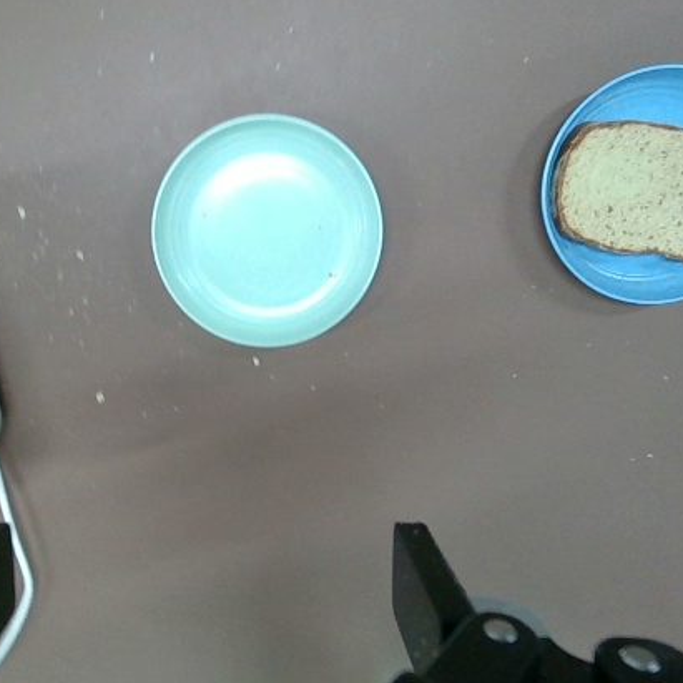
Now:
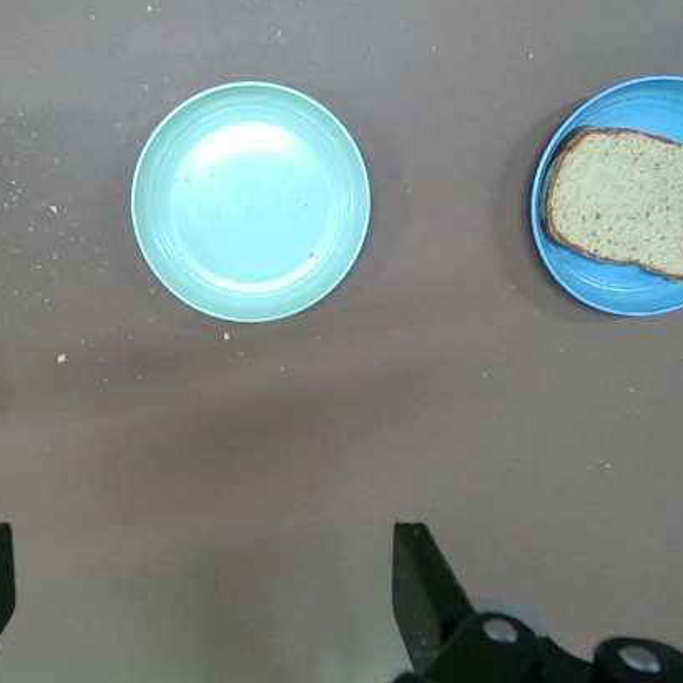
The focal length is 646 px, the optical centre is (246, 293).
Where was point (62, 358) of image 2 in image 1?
[100, 396]
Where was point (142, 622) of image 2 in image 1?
[200, 648]
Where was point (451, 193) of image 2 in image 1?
[461, 201]
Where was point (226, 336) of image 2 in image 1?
[256, 361]
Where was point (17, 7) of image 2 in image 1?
[29, 70]
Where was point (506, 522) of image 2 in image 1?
[552, 521]
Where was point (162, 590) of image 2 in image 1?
[217, 615]
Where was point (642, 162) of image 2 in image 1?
[648, 151]
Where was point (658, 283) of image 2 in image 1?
[680, 269]
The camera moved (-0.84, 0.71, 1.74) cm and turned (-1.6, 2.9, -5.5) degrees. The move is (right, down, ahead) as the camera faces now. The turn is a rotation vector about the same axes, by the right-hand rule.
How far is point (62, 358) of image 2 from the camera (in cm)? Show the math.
Match in image 1: (100, 396)
Lens distortion: small
Corrected for the turn = (100, 396) rotated by (1.6, -2.9, 5.5) degrees = (57, 363)
Shift in x = 57 − 62 = -5 px, too small to triangulate
Depth by eye ≈ 58.1 cm
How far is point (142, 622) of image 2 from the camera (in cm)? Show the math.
Match in image 1: (200, 648)
Lens distortion: small
Corrected for the turn = (200, 648) rotated by (1.6, -2.9, 5.5) degrees = (135, 619)
Shift in x = 135 − 142 = -7 px, too small to triangulate
Depth by eye ≈ 62.9 cm
